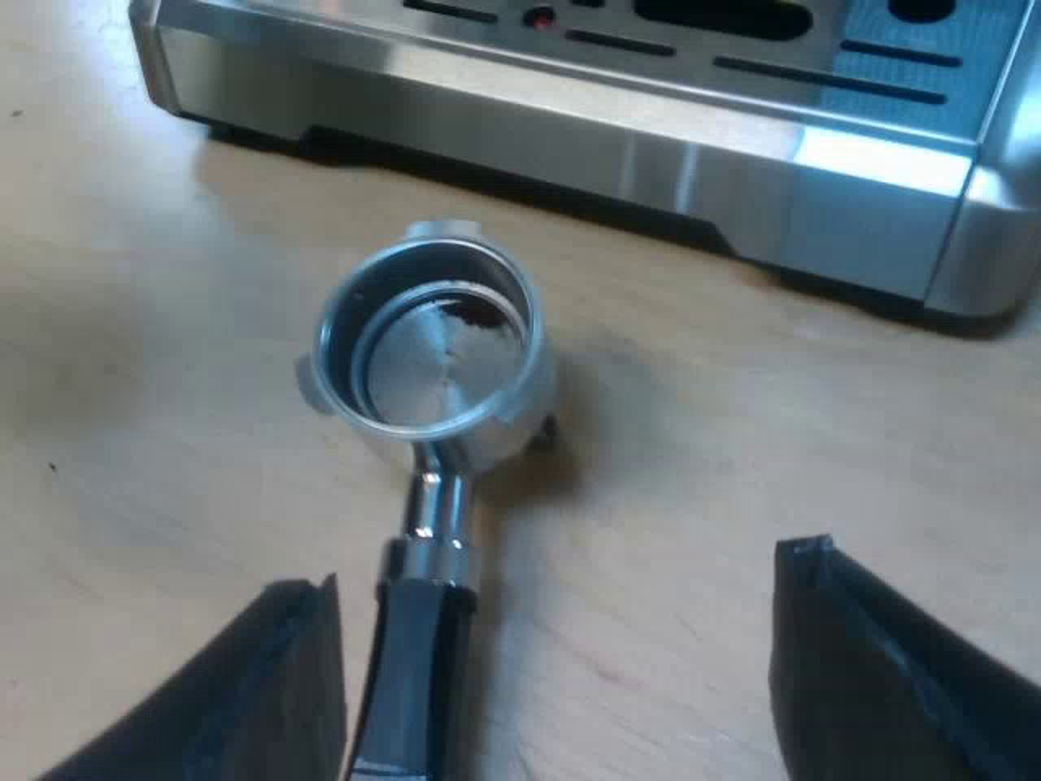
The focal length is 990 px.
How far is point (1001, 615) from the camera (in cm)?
25.3
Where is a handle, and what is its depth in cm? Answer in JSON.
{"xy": [417, 663], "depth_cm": 23.5}
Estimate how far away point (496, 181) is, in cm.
36.5
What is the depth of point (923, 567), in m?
0.263
